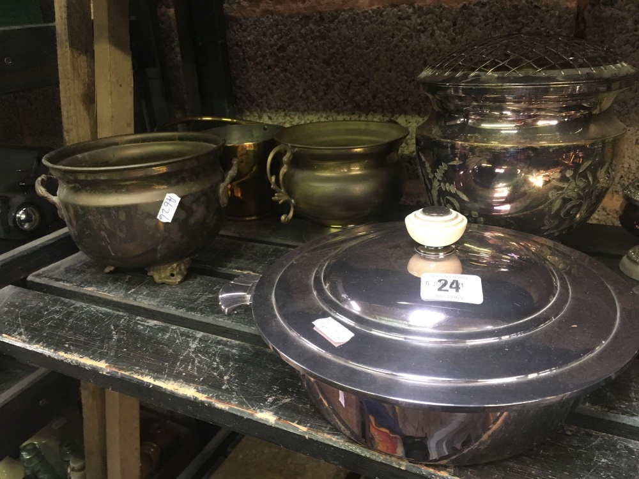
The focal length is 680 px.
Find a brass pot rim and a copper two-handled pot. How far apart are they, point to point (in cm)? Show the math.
Brass pot rim: pixel (129, 140), depth ≈ 74.5 cm
Copper two-handled pot: pixel (338, 170), depth ≈ 73.3 cm
Gap in the image plane ≈ 23.1 cm
Depth gap = 74.5 − 73.3 = 1.2 cm
Total distance = √(gap in the image plane² + depth gap²) = √(23.1² + 1.2²) = 23.1 cm
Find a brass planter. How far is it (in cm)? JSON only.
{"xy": [137, 198], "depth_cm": 64.5}
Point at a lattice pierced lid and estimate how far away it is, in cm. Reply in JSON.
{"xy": [530, 65], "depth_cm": 60.0}
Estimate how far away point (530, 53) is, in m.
0.609
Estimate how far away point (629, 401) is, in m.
0.549
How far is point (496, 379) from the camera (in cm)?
45.3
